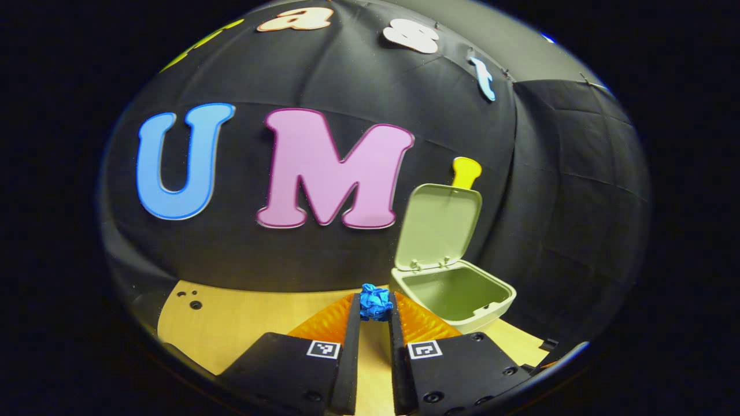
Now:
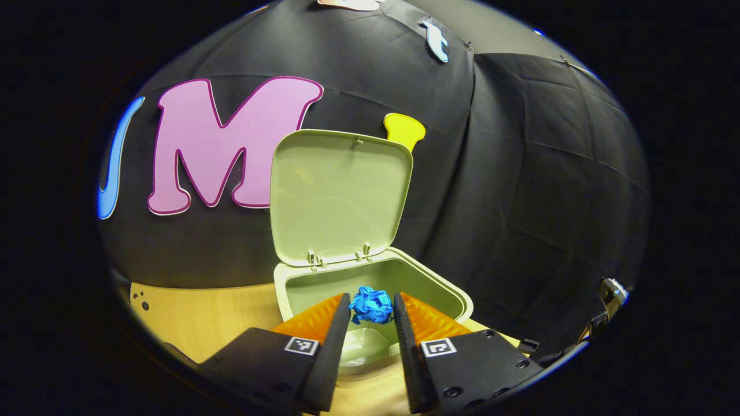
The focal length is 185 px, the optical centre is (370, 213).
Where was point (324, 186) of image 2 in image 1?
[432, 218]
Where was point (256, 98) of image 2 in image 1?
[364, 142]
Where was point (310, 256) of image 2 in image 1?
[413, 264]
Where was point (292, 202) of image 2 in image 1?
[413, 228]
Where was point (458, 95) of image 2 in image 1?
[505, 132]
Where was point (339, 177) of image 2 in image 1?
[440, 213]
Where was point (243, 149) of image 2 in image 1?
[357, 182]
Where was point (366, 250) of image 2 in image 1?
[445, 261]
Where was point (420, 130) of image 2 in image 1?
[478, 169]
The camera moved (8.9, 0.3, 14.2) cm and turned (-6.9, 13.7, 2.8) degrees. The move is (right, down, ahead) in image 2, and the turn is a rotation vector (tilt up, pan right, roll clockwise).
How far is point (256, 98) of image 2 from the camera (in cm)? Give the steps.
Same point in image 1: (364, 142)
Lens distortion: too large to triangulate
Depth ≈ 22.2 cm
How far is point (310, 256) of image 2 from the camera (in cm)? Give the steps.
Same point in image 1: (413, 264)
Lens distortion: too large to triangulate
Depth ≈ 23.8 cm
